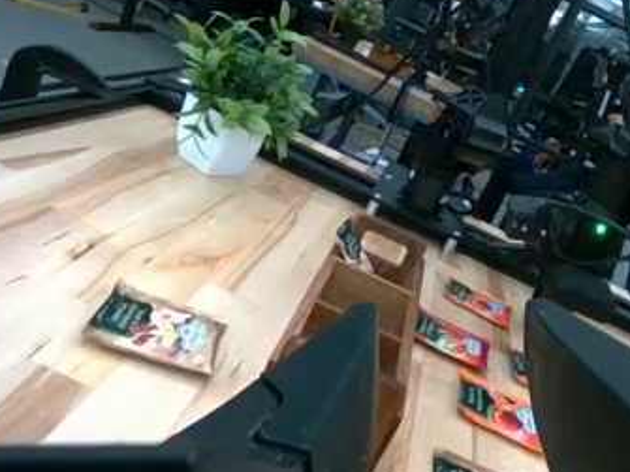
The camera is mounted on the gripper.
depth of the point at (315, 173) relative to the point at (181, 134), how much more
Answer in cm. Answer in a sentence.
Answer:
My estimate is 12 cm.
depth of the point at (47, 431) relative to the point at (367, 358), how much more
Answer in cm. Answer in a sentence.
Answer:
My estimate is 21 cm.
depth of the point at (427, 217) relative to the point at (435, 350), how much more
Answer in cm. Answer in a sentence.
Answer:
My estimate is 24 cm.
Guess how far the point at (66, 61) is from the lens. Answer in cm. Tell me briefly.
Answer:
Estimated at 67 cm.
Could you work out the distance between the point at (47, 431) and the point at (66, 61)? Answer in cm. Answer in a sentence.
Answer:
My estimate is 48 cm.
In the actual world, the point at (367, 358) is how far from the point at (181, 134)? Answer in cm. Answer in a sentence.
Answer:
My estimate is 60 cm.
